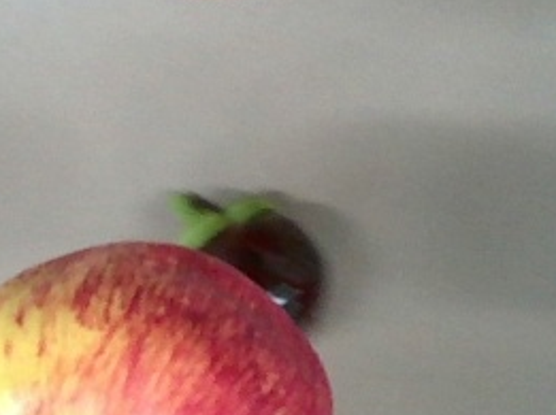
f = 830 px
### Pixel (175, 11) and pixel (84, 396): which of them is farther from the lens?
Pixel (175, 11)

### In three-dimensional space, how far apart are pixel (416, 105) and pixel (175, 11) in cm? No need to be exact. Don't use digits.
Ten centimetres

### Work out how far pixel (416, 105) is from the camera's viewpoint. In cm, please. No need to be exact. Don't use digits.
Thirty-two centimetres

### what is distance of pixel (444, 318) to the camera
In cm, please. No need to be exact. Don't use digits.
Thirty-five centimetres

### What's the distance to pixel (350, 9) from the camera position in cm? No need to be exact. Don't use digits.
Thirty-one centimetres

### Checking: how far is pixel (437, 158) from my camera right now in cm? No need to be exact. Don't use digits.
Thirty-three centimetres

### Checking: how far is pixel (341, 230) from my camera right now in cm? No need to be exact. Don't use digits.
Thirty-four centimetres

### Pixel (437, 158) is how far from pixel (350, 9) in cm? No need to be exact. Don't use digits.
Seven centimetres

